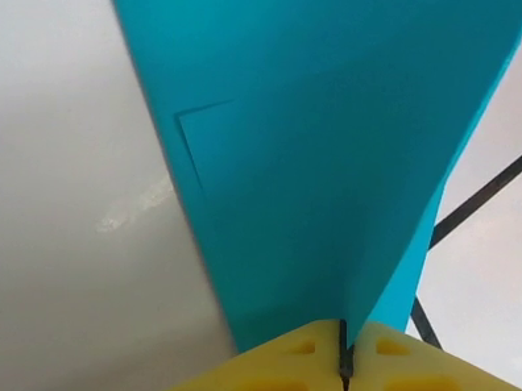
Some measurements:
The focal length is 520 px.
The teal paper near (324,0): nearer than 0.1 meters to the end effector's fingertips? Return a boolean.
True
